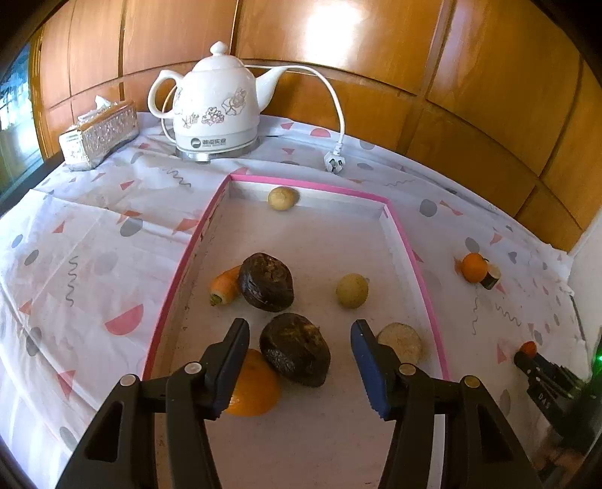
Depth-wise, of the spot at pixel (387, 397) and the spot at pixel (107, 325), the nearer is the spot at pixel (387, 397).
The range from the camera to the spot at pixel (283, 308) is 6.1 inches.
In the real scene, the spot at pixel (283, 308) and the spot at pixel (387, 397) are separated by 4.0 inches, point to point.
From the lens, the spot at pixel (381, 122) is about 14.7 inches away.
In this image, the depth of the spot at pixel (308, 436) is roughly 4.4 inches.
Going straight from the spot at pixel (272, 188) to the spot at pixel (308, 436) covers 9.1 inches.
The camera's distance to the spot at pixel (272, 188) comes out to 9.6 inches.
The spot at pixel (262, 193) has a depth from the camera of 9.7 inches.
